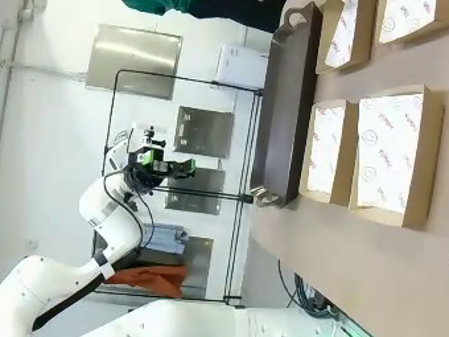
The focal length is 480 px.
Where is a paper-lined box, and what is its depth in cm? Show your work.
Location: (399, 120)
Opposite edges: (389, 224), (403, 87)
Size in pixels = sqrt((403 - 389)^2 + (224 - 87)^2) = 138 px
Actual size ≈ 15.1 cm
Distance = focal length * actual size / size in pixels = 480 * 15.1 / 138 = 52.5 cm
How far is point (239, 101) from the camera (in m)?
4.490
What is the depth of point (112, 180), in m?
1.038
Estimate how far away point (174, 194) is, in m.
4.517
